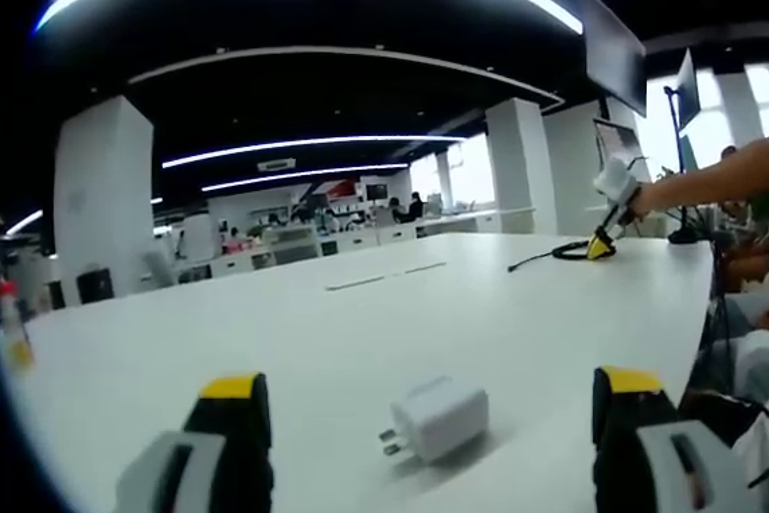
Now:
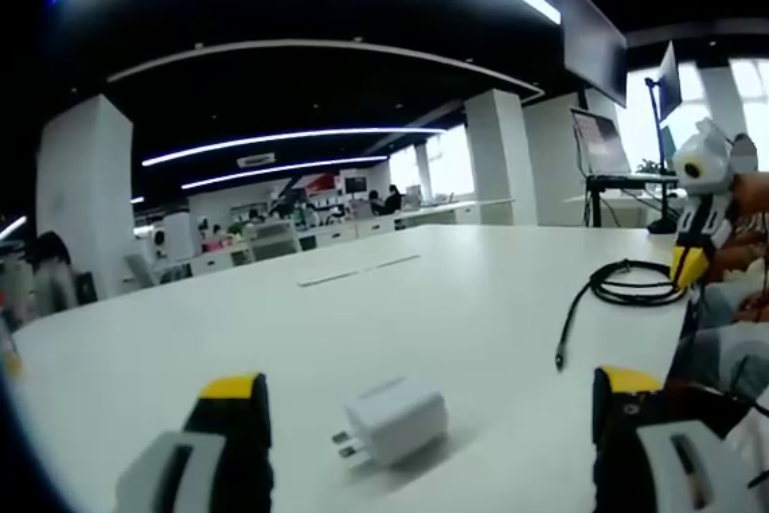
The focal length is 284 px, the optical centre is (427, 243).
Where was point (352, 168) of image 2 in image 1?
[373, 175]
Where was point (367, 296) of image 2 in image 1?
[396, 301]
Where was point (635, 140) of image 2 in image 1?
[655, 149]
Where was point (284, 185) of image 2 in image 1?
[304, 190]
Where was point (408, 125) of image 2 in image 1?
[428, 133]
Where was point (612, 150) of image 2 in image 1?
[633, 159]
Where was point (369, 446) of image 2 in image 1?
[414, 443]
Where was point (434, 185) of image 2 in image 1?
[455, 193]
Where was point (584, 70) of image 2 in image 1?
[604, 79]
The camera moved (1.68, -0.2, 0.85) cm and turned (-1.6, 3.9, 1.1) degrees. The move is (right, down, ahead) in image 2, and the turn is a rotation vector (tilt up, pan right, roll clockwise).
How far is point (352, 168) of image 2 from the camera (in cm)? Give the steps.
Match in image 1: (373, 175)
Lens distortion: small
Corrected for the turn = (373, 175) rotated by (1.6, -3.9, -1.1) degrees = (351, 167)
Shift in x = 351 - 352 = -1 px, too small to triangulate
Depth ~ 624.6 cm
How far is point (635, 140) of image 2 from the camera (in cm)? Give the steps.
Match in image 1: (655, 149)
Lens distortion: too large to triangulate
Depth ~ 336.7 cm
